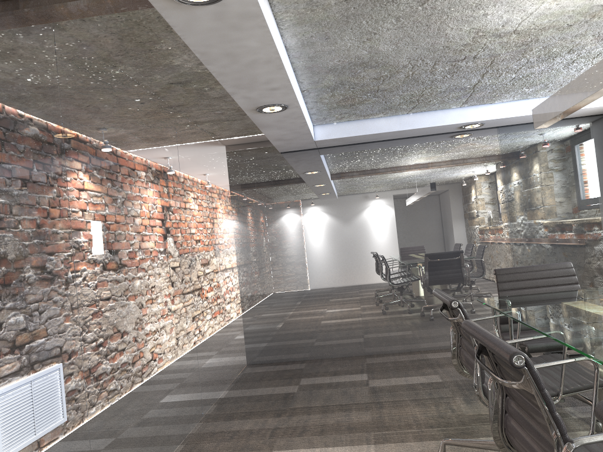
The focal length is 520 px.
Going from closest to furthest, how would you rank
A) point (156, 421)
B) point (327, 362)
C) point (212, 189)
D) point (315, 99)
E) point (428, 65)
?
point (156, 421), point (428, 65), point (315, 99), point (212, 189), point (327, 362)

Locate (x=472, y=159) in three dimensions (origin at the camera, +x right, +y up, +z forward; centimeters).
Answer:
(160, 62, 489)

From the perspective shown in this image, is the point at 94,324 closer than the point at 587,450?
No

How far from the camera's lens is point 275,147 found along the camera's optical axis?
4.75m

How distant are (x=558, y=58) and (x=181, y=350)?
10.1ft

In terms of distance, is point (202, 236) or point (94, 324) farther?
point (202, 236)

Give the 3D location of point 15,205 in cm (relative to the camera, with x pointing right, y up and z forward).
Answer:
(-99, 7, 181)

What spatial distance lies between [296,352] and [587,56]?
134 inches

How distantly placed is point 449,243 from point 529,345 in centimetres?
222

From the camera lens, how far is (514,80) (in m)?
3.84

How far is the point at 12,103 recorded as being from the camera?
186 cm

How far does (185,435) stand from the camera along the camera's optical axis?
126 inches

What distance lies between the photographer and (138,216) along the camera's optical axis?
9.34 ft

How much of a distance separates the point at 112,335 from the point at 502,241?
3681 mm

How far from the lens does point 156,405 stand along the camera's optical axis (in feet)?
9.29

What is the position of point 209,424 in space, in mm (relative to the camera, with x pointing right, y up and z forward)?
(-605, -1302, 3431)

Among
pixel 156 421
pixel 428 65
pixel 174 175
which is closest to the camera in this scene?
pixel 156 421

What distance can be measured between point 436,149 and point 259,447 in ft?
10.4

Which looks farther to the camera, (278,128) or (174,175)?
(278,128)

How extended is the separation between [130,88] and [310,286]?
8.86 ft

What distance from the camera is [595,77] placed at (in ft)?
7.16

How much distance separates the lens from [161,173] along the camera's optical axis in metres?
3.27

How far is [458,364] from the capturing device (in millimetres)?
2517
